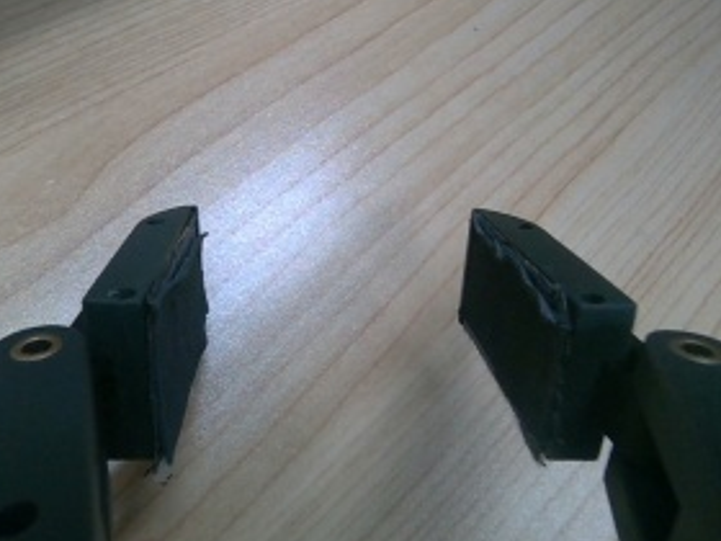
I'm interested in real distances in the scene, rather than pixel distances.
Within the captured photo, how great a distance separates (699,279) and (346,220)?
0.092 metres

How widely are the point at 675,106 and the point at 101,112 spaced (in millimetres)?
160

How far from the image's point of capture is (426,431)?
114mm

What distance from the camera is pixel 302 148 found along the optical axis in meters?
0.130

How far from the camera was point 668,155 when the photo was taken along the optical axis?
164 millimetres

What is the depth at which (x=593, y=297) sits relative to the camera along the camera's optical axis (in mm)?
76

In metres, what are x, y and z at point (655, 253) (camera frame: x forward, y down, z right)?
(0.149, -0.004, 0.074)

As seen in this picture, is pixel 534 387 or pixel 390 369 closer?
pixel 534 387

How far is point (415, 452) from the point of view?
112 mm

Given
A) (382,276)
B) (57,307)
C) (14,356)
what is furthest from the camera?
(382,276)

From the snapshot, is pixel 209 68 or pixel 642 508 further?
pixel 209 68

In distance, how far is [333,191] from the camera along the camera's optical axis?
0.128 metres

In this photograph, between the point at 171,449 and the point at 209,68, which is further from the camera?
the point at 209,68

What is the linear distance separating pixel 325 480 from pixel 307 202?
0.192 ft

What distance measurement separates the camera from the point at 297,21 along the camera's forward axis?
0.474 ft

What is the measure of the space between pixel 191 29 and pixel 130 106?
0.092ft

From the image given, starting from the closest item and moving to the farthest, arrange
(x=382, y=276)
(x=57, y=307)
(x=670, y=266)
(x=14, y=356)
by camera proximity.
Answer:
(x=14, y=356)
(x=57, y=307)
(x=382, y=276)
(x=670, y=266)

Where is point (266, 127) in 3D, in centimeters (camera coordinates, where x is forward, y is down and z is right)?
(12.9, -3.4, -2.2)

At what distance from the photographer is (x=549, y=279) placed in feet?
0.260

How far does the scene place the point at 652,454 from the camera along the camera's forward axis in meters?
0.069

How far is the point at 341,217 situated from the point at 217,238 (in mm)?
28

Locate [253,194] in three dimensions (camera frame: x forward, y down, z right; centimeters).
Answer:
(12.2, -1.7, -2.4)

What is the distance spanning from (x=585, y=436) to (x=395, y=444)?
0.040m
